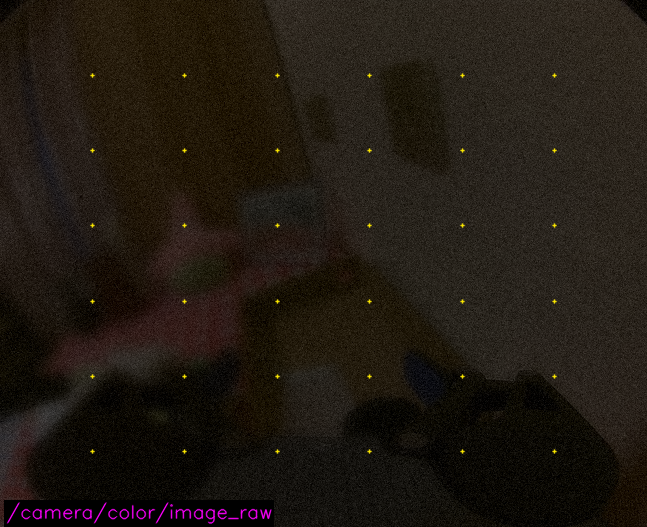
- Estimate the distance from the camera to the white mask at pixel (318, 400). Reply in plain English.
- It's 34.0 centimetres away.
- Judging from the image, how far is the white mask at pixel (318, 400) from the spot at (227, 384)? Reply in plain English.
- About 25.6 centimetres, straight-line.
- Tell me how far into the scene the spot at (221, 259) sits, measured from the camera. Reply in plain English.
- Somewhere near 67.2 centimetres.
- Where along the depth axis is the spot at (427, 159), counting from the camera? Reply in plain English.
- Estimated at 21.8 centimetres.
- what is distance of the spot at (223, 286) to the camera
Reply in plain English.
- Somewhere near 68.1 centimetres.
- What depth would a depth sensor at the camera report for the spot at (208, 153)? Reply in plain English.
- Around 67.8 centimetres.
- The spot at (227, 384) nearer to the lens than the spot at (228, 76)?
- Yes.
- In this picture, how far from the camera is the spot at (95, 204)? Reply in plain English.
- That's 128.6 centimetres.
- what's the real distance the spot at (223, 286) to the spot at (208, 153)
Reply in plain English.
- Straight line: 34.0 centimetres.
